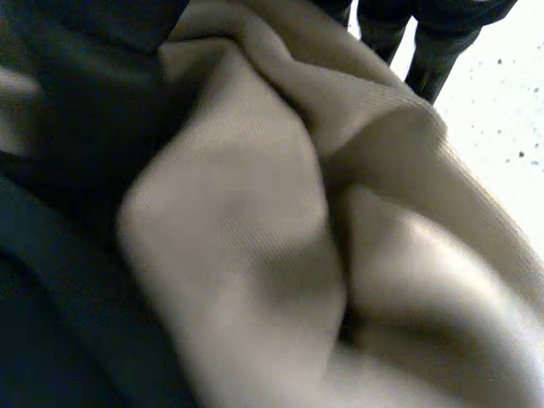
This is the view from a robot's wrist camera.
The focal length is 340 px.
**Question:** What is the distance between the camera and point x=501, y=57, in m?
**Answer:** 0.460

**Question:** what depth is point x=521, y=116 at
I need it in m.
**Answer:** 0.449

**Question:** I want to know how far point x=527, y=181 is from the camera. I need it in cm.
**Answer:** 44.0

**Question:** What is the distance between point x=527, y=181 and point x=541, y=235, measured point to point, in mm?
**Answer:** 73

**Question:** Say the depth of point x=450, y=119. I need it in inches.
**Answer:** 18.0

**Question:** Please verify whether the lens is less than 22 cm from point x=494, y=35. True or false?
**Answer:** false

